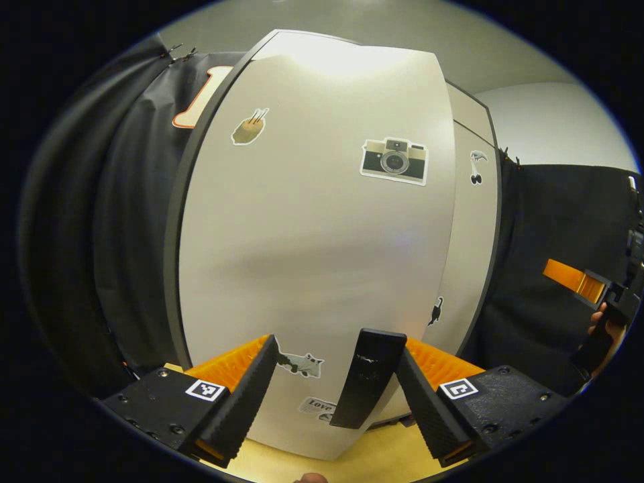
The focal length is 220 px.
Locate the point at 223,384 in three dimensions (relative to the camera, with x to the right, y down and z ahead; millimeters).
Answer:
(-49, 78, 73)

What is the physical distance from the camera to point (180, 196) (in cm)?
17.5

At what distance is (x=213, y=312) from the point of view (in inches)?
6.76

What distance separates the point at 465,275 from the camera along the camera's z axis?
0.945 feet

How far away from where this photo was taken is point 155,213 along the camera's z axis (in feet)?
1.419

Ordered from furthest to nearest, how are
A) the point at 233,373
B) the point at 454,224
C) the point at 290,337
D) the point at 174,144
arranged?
the point at 174,144, the point at 454,224, the point at 290,337, the point at 233,373

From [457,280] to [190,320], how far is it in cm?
36.4

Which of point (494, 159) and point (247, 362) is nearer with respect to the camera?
point (247, 362)

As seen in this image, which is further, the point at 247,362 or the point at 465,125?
the point at 465,125

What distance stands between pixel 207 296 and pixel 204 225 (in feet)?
0.243

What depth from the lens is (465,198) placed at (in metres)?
0.276

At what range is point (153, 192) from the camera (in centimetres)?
42.0

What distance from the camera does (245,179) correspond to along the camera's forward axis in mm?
163

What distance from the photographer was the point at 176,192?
175 mm

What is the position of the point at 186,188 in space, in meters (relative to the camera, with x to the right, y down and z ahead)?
(-0.134, -0.059, 0.174)

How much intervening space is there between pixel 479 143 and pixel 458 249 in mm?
253

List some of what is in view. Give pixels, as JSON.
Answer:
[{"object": "black handle", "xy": [368, 379]}]

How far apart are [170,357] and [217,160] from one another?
711 mm
